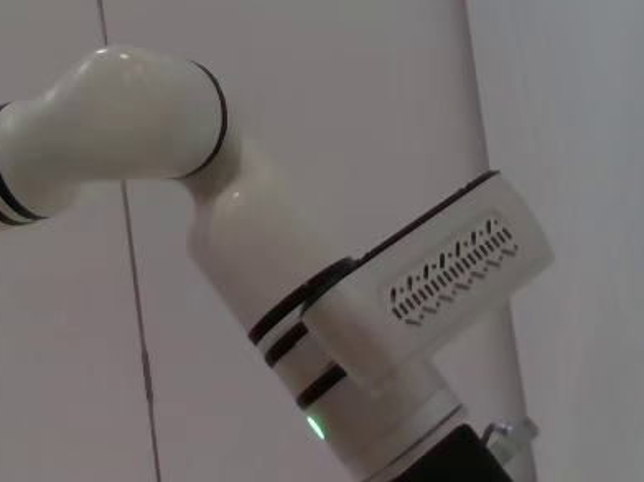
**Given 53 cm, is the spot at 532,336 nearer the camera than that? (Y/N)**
N

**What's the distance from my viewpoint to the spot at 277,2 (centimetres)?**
97.2 cm

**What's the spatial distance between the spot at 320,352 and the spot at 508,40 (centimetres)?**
63.2 cm

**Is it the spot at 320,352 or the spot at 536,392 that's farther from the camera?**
the spot at 536,392

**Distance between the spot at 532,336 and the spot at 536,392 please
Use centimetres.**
5.8 cm

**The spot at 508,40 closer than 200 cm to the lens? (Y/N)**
Y

